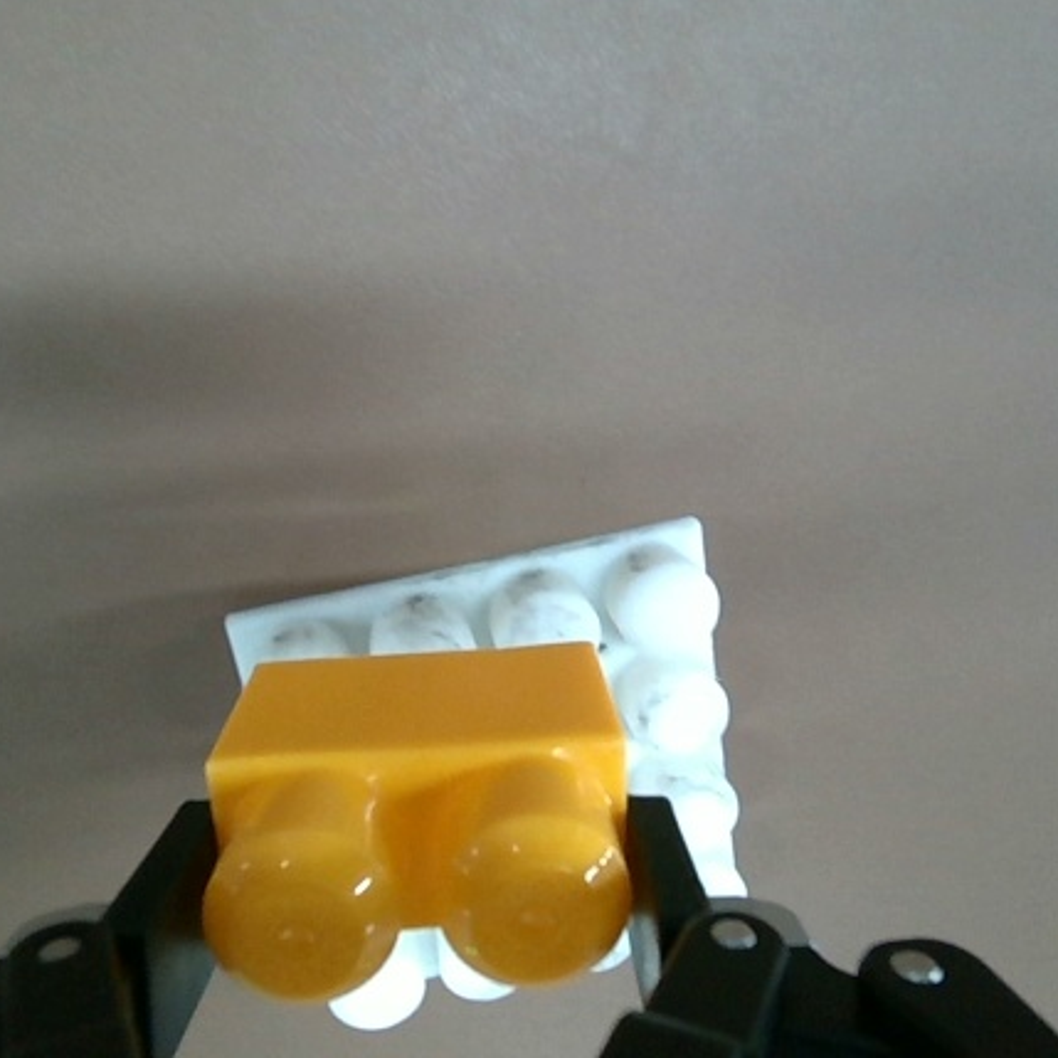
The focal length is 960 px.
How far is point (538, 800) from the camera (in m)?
0.127
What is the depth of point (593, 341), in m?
0.243
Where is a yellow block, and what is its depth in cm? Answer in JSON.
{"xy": [390, 792], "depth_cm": 13.5}
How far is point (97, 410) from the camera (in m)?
0.227
